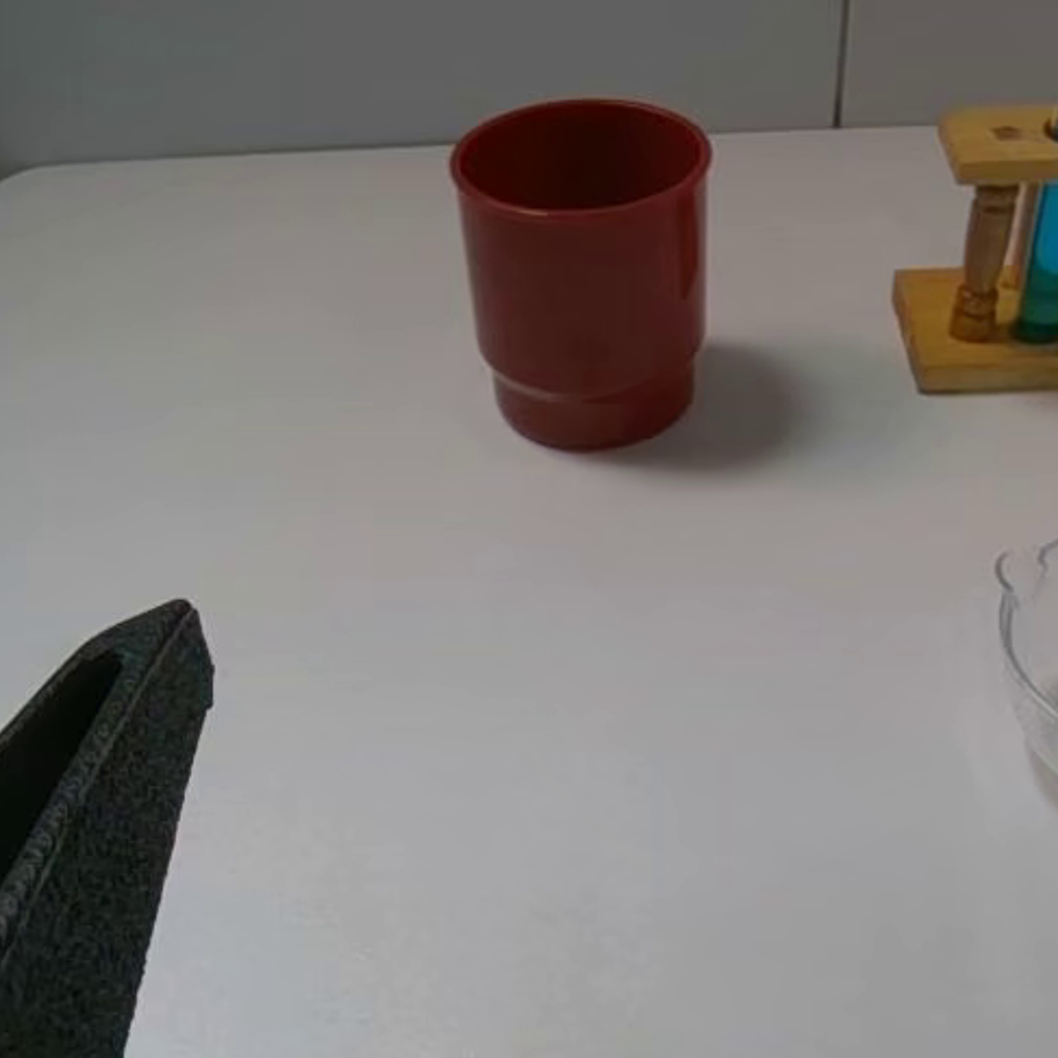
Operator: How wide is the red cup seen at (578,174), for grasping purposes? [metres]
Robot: 0.073 metres
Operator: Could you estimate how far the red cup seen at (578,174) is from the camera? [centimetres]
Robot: 47.9 centimetres
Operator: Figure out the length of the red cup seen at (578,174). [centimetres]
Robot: 11.6 centimetres
